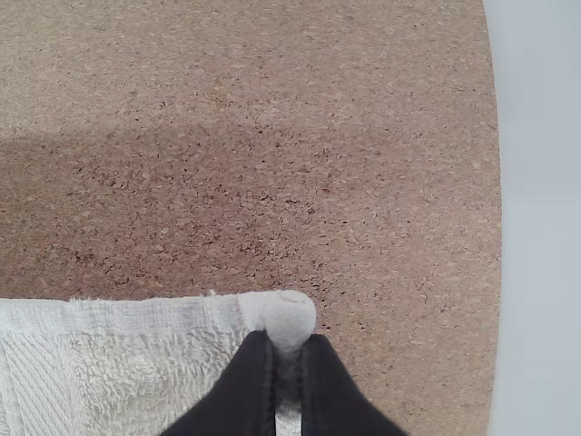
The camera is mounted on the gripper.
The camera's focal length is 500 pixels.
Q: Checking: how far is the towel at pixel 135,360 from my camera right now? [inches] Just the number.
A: 5.4
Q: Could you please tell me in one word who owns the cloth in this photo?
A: Unknown
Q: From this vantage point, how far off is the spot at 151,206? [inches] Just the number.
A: 5.6
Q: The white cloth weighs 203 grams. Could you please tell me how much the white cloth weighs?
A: 203 grams.
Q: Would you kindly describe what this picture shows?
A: A gripper with dark fingers is at the edge of a white, textured cloth lying on a brown, speckled, cork-like surface.
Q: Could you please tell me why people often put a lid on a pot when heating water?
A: A lid keeps the heat in, so the water boils sooner.
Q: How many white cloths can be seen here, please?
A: Just one.
